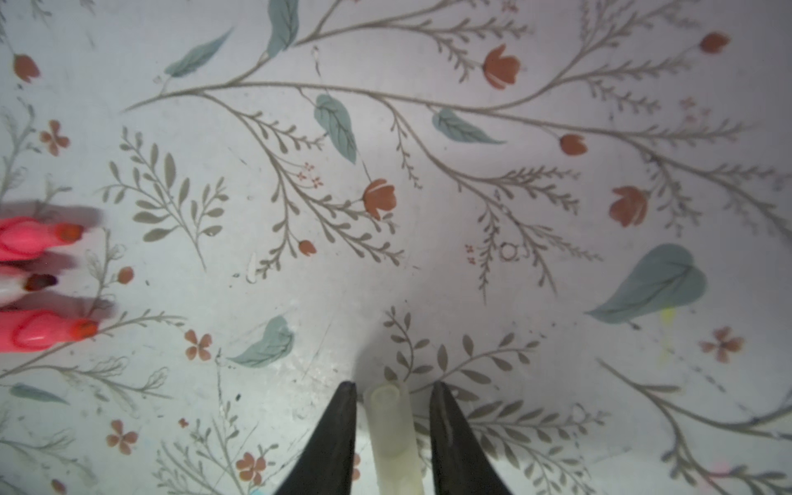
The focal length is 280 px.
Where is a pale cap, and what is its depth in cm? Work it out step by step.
Pixel: (392, 427)
Endpoints: (371, 443), (415, 436)
Size in the image = √((415 - 371)² + (443 - 436)²) = 45 px
Physical size ≈ 1.6 cm
Depth = focal length · physical size / size in the image = 280 · 1.6 / 45 = 10.0 cm
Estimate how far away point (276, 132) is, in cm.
9.6
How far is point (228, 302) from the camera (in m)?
0.104
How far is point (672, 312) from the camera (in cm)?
8.6
